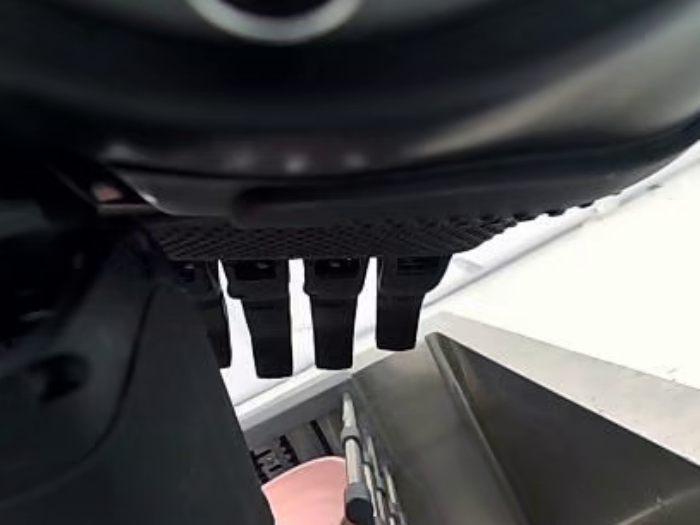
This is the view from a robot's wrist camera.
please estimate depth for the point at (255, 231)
approximately 0.077m
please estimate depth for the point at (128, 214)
approximately 0.061m
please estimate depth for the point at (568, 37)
approximately 0.053m
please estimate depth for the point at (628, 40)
approximately 0.054m
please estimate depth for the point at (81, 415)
approximately 0.051m
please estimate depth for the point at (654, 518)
approximately 0.143m
